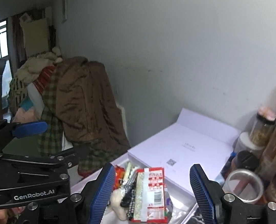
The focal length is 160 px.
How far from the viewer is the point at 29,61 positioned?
1.633 m

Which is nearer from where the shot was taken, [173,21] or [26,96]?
[173,21]

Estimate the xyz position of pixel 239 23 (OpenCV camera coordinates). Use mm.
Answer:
(260, -244, 306)

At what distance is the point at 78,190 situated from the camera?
0.316m

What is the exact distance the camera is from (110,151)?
0.865 metres

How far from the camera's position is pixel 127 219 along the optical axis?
0.284 meters

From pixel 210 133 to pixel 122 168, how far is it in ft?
0.967

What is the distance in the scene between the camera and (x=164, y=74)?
0.602 metres

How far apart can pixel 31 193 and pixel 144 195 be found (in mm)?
212

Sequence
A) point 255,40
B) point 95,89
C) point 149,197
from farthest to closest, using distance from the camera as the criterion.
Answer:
1. point 95,89
2. point 255,40
3. point 149,197

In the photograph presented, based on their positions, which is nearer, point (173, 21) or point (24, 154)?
point (173, 21)

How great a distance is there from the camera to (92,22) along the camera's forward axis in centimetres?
97.4

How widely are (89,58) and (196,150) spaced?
3.648 ft

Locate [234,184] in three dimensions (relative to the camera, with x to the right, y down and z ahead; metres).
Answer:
(0.210, 0.159, 0.271)

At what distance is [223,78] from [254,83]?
0.098m

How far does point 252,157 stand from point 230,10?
15.44 inches

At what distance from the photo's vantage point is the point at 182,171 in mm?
331

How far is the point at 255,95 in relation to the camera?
0.335 m

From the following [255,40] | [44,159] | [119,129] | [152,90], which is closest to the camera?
[44,159]

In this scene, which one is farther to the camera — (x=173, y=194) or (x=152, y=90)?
(x=152, y=90)

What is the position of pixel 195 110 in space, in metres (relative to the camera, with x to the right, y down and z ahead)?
(0.202, -0.008, 0.528)

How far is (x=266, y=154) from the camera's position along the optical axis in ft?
0.787

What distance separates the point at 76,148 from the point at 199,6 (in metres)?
0.495
